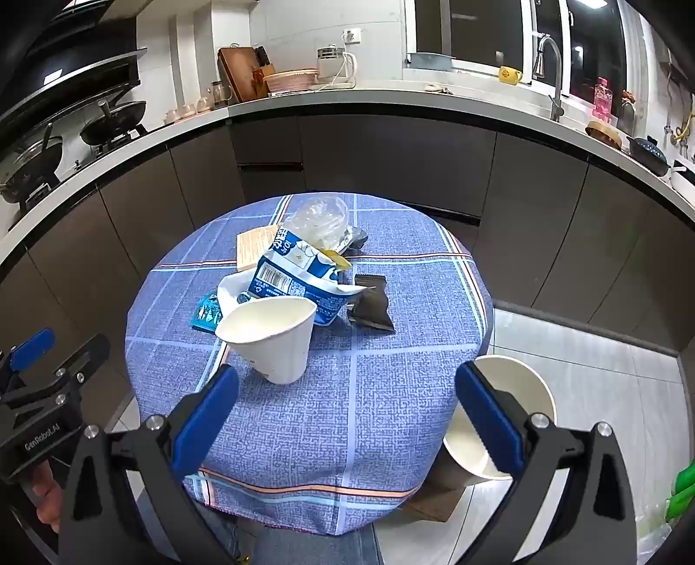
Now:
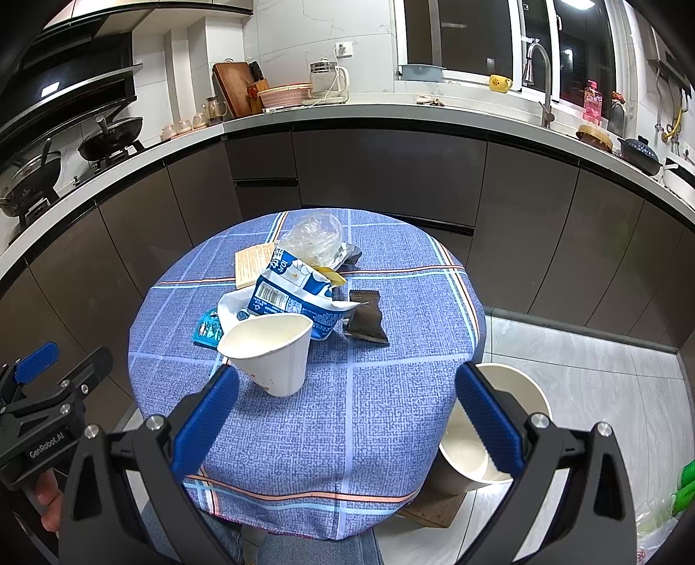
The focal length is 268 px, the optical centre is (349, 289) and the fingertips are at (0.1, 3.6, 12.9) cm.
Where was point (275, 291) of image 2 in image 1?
[278, 273]
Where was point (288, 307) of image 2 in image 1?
[291, 289]
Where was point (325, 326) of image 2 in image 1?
[329, 311]
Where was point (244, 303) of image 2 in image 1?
[245, 286]
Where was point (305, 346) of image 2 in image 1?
[308, 332]
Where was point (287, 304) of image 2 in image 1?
[290, 286]
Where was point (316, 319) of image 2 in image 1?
[319, 303]
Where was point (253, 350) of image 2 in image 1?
[253, 335]
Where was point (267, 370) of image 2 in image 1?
[268, 356]
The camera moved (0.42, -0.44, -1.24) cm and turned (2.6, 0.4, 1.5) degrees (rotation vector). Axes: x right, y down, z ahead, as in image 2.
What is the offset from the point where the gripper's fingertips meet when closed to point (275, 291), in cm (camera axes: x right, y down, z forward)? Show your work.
Match in image 1: (278, 273)
Lens distortion: small
Without the rotation = (278, 273) rotated by (-2.6, -0.4, -1.5) degrees = (276, 287)
Parallax in y = 287 - 291 = -4 px, too small to triangulate
Depth ≈ 25.2 cm
Right of the camera = (x - centre x) × depth / focal length = (275 - 349) × 25.2 / 268 = -7.0 cm
Down from the camera = (y - centre y) × depth / focal length = (291 - 289) × 25.2 / 268 = 0.2 cm
From the fingertips = (right, down, depth) - fingertips = (-7.0, 0.2, 25.2) - (0.1, 3.6, 12.9) = (-7.1, -3.4, 12.3) cm
Would closing now pinch that exact spot? no
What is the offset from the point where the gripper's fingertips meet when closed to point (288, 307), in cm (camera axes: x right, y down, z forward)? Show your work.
Match in image 1: (291, 289)
Lens distortion: small
Without the rotation = (291, 289) rotated by (-2.6, -0.4, -1.5) degrees = (289, 303)
Parallax in y = 303 - 307 = -4 px, too small to triangulate
Depth ≈ 26.2 cm
Right of the camera = (x - centre x) × depth / focal length = (288 - 349) × 26.2 / 268 = -6.0 cm
Down from the camera = (y - centre y) × depth / focal length = (307 - 289) × 26.2 / 268 = 1.8 cm
From the fingertips = (right, down, depth) - fingertips = (-6.0, 1.8, 26.2) - (0.1, 3.6, 12.9) = (-6.1, -1.8, 13.3) cm
Would closing now pinch that exact spot? no
